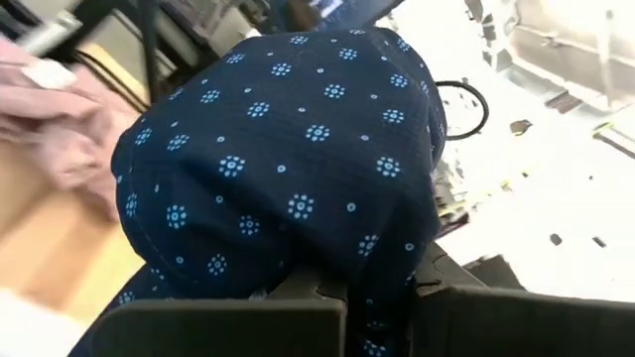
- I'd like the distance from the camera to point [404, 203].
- About 7.5 centimeters from the camera.
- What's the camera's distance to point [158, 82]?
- 56.7 centimeters, roughly.
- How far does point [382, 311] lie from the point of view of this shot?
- Depth: 7.5 centimeters.
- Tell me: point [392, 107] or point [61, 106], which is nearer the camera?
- Point [392, 107] is nearer the lens.
